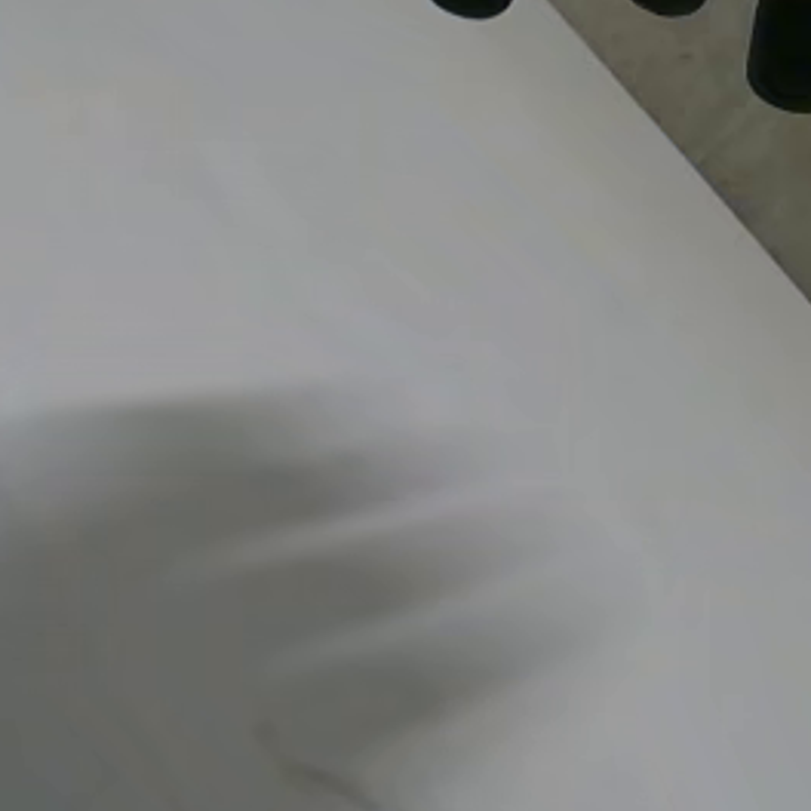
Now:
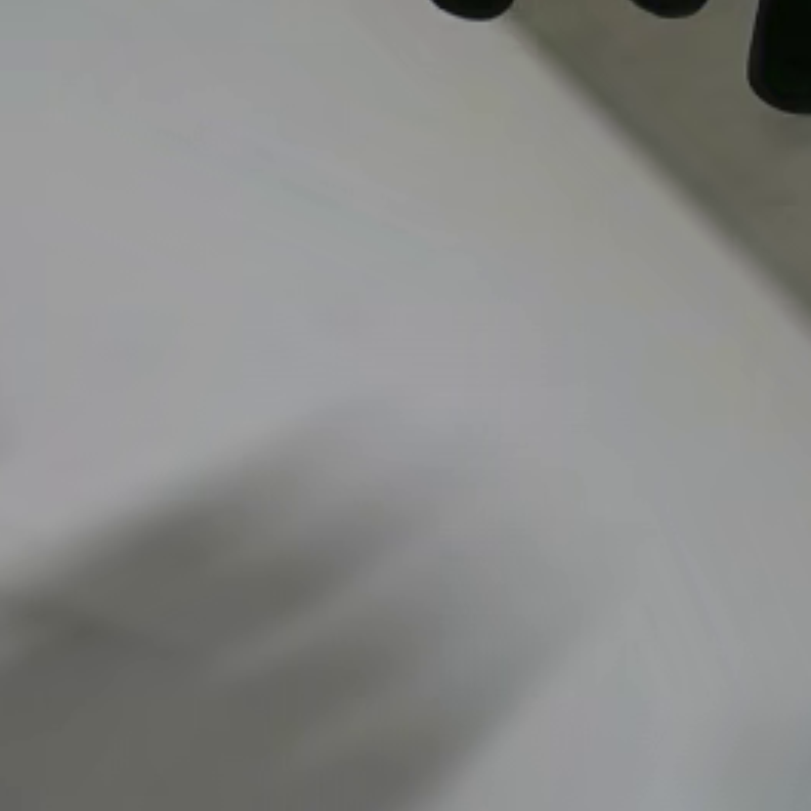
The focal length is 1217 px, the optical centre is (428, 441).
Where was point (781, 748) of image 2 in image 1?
out of view
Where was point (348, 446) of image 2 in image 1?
[666, 663]
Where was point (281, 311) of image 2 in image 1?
[592, 504]
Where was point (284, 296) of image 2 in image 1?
[593, 488]
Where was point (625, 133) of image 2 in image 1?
out of view
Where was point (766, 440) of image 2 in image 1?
out of view
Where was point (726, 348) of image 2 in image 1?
out of view
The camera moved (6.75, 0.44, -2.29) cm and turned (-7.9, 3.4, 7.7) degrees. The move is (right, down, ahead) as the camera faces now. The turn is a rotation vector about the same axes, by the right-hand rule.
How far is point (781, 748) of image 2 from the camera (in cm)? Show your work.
In image 1: out of view, so can't triangulate
Depth by eye: about 36.1 cm
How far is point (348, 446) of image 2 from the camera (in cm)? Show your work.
In image 1: (666, 663)
Lens distortion: small
With the camera's turn undone = (666, 663) rotated by (7.9, -3.4, -7.7) degrees = (605, 464)
Parallax in x = 605 - 348 = 257 px
Pixels from centre = 605 - 428 = 177 px
Depth = (focal length * move right - pixels from centre * move ahead) / parallax = (1217 * 6.75 - 177 * (-2.29)) / 257 = (8214.75 - (-405.33)) / 257 = 8620.08 / 257 = 33.5 cm
